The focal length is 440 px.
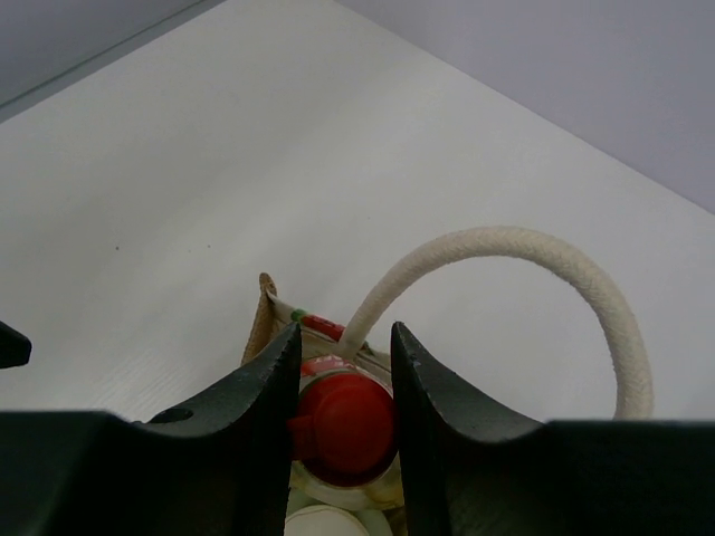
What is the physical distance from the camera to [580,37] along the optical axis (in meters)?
0.437

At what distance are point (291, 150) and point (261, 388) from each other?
41.5 centimetres

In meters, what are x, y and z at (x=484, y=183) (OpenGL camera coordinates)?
(0.136, 0.094, -0.468)

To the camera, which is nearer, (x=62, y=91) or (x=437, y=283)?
(x=437, y=283)

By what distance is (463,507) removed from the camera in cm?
6.0

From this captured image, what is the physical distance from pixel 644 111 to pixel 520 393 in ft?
1.054

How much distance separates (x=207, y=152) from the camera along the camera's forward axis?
0.461 metres

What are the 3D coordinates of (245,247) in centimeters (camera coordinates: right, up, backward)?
(-10.4, 2.3, -40.9)

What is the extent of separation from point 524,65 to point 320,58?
247 mm

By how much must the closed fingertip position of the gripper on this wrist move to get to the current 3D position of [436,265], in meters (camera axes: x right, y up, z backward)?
(0.032, 0.022, -0.006)

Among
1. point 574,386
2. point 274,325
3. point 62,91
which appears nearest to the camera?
point 274,325

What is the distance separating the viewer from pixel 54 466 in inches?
1.25

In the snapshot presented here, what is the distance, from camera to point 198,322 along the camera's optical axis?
37.0 centimetres

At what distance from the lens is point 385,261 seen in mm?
412

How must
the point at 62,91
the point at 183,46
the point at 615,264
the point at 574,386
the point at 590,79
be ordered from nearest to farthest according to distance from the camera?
1. the point at 574,386
2. the point at 615,264
3. the point at 590,79
4. the point at 62,91
5. the point at 183,46

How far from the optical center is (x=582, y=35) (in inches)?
17.14

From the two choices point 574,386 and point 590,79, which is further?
point 590,79

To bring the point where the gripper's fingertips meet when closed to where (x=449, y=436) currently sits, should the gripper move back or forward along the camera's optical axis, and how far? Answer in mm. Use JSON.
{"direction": "back", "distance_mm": 84}

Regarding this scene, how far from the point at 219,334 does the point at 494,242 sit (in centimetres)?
28.4

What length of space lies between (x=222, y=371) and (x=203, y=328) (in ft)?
0.136

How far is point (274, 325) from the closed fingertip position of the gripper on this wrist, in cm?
9.4

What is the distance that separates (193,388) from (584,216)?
0.413 meters

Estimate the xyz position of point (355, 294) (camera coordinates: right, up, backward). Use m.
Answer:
(-0.001, -0.020, -0.394)

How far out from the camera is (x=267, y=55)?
0.546 m

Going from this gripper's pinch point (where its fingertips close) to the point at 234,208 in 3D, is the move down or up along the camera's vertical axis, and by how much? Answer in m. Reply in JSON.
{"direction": "up", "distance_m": 0.082}

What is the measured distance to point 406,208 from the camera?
44.5cm

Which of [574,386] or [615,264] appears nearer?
[574,386]
